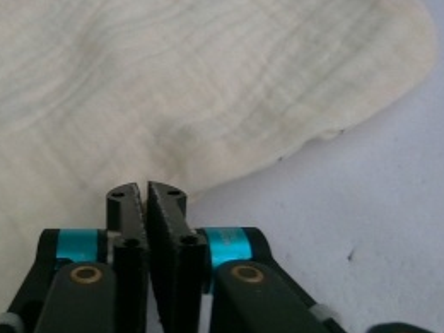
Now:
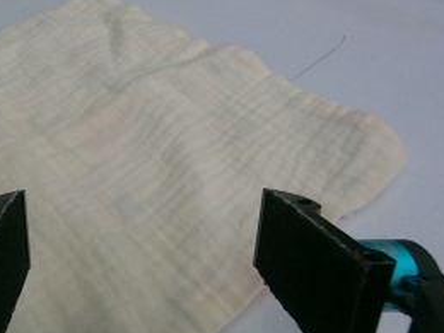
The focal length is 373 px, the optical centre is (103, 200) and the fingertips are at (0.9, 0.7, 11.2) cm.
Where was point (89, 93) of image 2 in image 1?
out of view
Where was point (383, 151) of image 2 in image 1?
[405, 46]
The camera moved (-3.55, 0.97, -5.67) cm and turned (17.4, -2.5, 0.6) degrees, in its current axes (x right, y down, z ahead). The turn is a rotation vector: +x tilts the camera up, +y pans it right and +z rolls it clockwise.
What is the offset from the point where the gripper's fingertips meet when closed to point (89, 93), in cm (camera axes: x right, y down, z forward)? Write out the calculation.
Same point in image 1: out of view, so can't triangulate
Estimated depth: about 24.9 cm
Right of the camera = (x - centre x) * depth / focal length = (89 - 103) * 24.9 / 373 = -0.9 cm
Down from the camera = (y - centre y) * depth / focal length = (93 - 200) * 24.9 / 373 = -7.1 cm
From the fingertips = (right, down, depth) - fingertips = (-0.9, -7.1, 24.9) - (0.9, 0.7, 11.2) = (-1.8, -7.8, 13.7) cm
Between the fingers? no
